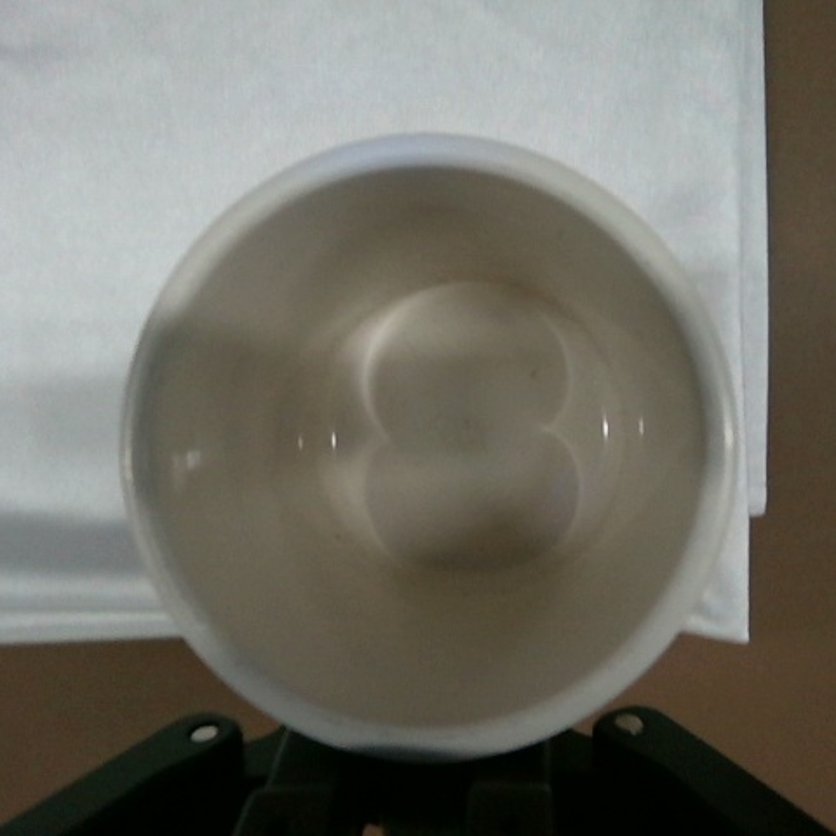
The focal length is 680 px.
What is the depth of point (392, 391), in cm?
18.8
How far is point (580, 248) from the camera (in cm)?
13.8
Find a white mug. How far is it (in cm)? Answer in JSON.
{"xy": [429, 453], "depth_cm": 18.9}
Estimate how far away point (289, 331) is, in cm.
15.4
